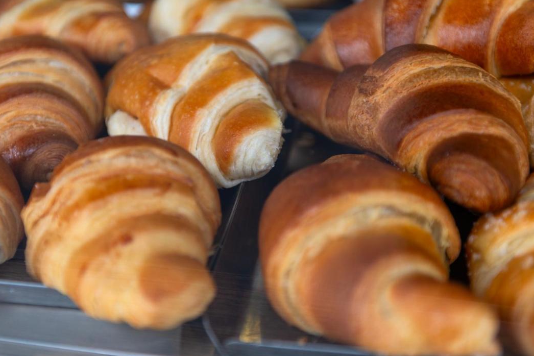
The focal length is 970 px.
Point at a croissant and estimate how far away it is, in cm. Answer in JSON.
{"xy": [420, 119], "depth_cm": 45.4}
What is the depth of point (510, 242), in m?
0.43
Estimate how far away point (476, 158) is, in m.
0.43
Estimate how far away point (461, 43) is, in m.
0.52
